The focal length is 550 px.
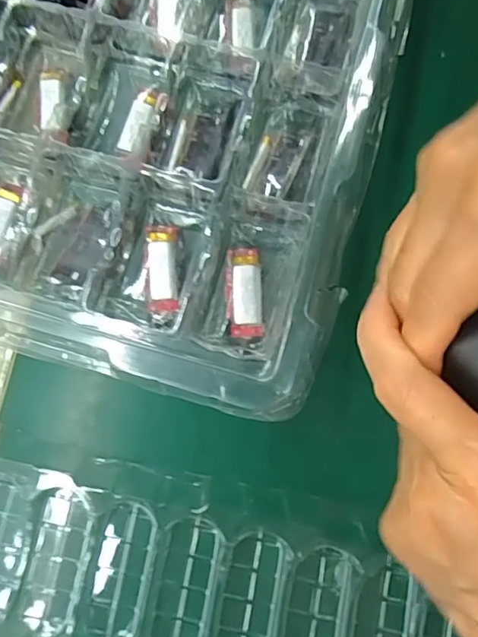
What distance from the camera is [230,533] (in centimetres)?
27.3

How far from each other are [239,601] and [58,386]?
0.136 meters

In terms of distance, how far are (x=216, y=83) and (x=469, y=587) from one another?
0.244 metres

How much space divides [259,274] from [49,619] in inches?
7.49

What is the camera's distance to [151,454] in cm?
28.0

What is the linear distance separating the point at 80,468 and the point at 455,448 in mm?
181

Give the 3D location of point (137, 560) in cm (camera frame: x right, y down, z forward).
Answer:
(-5.0, 11.6, 27.1)

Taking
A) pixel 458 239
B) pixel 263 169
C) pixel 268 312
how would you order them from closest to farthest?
1. pixel 458 239
2. pixel 268 312
3. pixel 263 169

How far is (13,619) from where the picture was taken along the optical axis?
0.863ft

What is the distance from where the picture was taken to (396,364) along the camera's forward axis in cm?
17.9

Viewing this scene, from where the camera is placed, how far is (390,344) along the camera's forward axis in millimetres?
183

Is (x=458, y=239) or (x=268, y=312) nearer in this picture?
(x=458, y=239)

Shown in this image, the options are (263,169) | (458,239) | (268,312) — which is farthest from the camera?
(263,169)

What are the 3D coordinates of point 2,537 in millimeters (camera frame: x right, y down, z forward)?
(-115, 106, 268)

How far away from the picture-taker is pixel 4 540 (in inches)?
10.55

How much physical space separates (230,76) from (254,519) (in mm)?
226

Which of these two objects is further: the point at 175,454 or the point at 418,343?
the point at 175,454

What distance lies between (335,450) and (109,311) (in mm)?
148

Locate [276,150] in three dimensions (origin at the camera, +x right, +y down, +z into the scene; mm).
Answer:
(20, -93, 295)

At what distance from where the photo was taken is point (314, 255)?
8.99 inches

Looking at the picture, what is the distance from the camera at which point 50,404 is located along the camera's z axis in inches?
10.98

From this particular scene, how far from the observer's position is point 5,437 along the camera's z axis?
10.72 inches

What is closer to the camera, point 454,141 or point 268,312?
point 454,141
